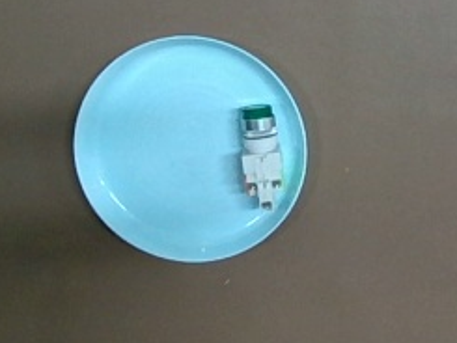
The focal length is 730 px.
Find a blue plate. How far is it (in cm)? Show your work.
Position in the image: (157, 144)
Endpoints: (108, 67), (273, 231)
Apparent size = sqrt((273 - 108)^2 + (231 - 67)^2) = 233 px
True size: about 18.5 cm
Distance = focal length * true size / apparent size = 730 * 18.5 / 233 = 58.0 cm
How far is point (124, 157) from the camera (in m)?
0.583
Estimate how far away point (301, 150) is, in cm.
57.7
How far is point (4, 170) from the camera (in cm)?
59.0
